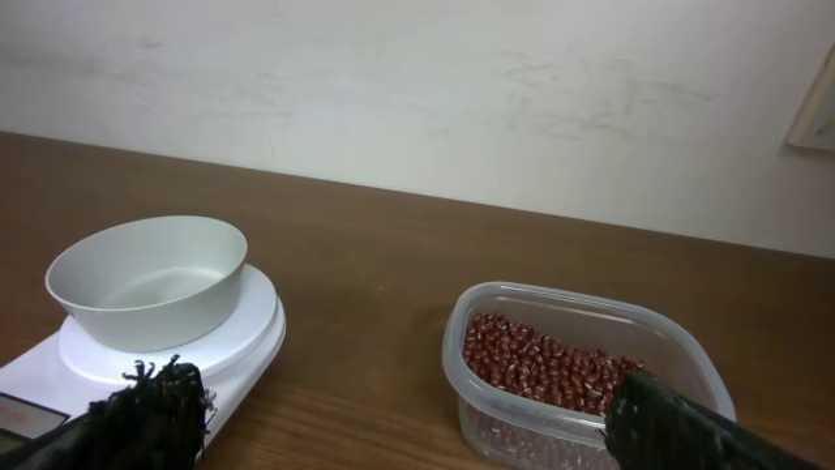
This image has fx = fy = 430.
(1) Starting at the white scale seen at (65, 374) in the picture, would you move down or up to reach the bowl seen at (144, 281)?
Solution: Up.
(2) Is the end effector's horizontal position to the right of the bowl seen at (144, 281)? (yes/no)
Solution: Yes.
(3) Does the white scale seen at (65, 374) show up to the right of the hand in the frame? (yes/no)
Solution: No.
